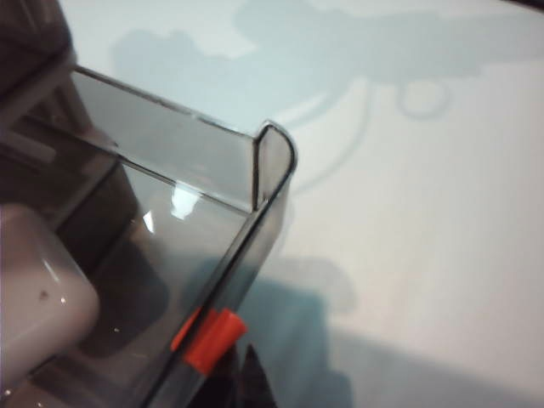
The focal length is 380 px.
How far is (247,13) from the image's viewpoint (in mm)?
331

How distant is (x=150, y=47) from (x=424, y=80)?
21.1 cm

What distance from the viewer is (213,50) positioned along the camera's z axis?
0.301 meters

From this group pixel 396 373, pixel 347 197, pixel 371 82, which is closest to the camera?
pixel 396 373

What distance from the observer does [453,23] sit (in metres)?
0.335

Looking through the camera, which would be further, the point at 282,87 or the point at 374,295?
the point at 282,87

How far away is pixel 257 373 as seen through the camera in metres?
0.084

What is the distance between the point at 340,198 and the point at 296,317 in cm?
7.7

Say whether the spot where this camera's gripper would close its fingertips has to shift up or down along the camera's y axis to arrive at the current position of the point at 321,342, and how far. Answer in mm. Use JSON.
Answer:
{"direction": "down", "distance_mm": 27}

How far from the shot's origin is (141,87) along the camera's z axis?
0.273m

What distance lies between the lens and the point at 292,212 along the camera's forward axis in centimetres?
22.1

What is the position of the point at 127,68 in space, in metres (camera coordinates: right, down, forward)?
(-0.111, -0.100, 0.284)

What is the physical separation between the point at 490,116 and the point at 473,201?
80 millimetres

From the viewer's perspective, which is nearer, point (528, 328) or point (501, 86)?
point (528, 328)

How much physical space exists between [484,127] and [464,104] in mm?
23

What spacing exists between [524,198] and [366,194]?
0.096 meters

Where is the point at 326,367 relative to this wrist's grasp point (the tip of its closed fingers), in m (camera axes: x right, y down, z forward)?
(0.031, 0.036, 0.080)

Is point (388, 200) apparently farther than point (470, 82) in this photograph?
No

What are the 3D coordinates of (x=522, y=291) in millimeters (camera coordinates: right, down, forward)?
(126, 45, 201)

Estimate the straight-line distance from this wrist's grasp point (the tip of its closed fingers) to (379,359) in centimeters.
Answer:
10.6

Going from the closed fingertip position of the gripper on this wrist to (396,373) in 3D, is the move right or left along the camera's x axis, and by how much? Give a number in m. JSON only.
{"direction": "right", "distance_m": 0.063}

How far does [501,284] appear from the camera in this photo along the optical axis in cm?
20.3

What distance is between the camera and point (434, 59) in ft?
1.004

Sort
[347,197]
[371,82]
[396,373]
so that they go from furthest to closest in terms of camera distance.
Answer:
1. [371,82]
2. [347,197]
3. [396,373]

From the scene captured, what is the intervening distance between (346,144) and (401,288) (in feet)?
0.328

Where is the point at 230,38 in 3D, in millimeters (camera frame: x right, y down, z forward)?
(-39, -134, 311)

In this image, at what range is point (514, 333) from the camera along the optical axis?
18.9cm
